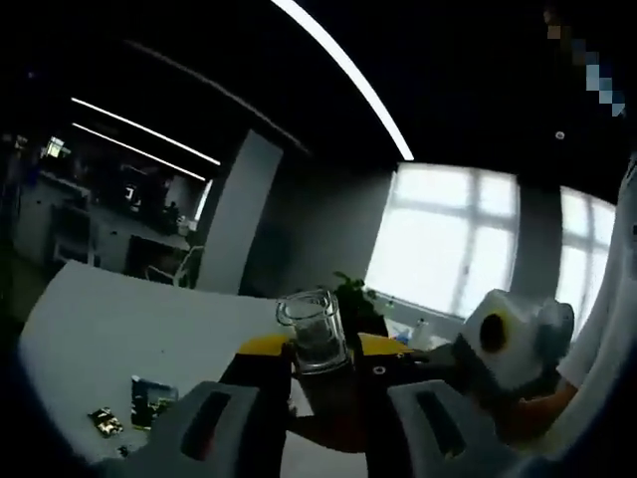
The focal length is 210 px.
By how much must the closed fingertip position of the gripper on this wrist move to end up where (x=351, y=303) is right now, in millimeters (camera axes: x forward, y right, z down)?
(903, 149, 274)

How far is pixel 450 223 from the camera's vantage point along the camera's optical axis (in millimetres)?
2180

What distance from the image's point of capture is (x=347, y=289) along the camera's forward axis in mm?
1091

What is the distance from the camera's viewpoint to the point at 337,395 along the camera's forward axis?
95mm

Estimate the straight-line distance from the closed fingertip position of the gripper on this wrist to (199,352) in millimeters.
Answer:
627

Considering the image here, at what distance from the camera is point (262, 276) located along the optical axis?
373.2 cm

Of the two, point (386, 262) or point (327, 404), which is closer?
point (327, 404)

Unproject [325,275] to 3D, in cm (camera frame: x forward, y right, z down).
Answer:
(300.2, 4.4, 52.1)

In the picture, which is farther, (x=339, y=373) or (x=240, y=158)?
(x=240, y=158)

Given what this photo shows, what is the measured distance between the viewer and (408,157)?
2.31 meters

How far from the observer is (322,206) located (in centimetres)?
332.4

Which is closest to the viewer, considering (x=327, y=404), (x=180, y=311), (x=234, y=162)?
(x=327, y=404)

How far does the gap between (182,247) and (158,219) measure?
4.157 feet

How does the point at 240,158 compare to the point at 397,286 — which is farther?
the point at 240,158

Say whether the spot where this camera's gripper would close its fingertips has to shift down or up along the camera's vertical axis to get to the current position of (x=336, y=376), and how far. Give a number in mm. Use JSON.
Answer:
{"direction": "down", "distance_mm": 24}

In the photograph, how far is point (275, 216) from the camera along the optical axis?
3915mm

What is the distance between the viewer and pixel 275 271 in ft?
11.73

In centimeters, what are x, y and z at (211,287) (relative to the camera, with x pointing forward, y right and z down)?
(272.3, -162.7, 70.4)

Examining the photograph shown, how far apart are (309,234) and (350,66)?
2514 millimetres

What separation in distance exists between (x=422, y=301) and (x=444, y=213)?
1.08m

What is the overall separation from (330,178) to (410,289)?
2117 mm

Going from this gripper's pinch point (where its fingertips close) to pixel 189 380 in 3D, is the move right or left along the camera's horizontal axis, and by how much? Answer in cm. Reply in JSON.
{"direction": "left", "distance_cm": 33.7}

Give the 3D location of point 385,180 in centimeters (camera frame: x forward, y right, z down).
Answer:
(280.9, 88.4, -82.1)

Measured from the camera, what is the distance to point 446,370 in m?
0.12

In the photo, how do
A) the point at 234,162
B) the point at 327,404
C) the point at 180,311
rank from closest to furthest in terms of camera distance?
the point at 327,404, the point at 180,311, the point at 234,162

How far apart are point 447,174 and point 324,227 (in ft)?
6.34

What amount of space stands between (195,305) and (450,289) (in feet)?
7.79
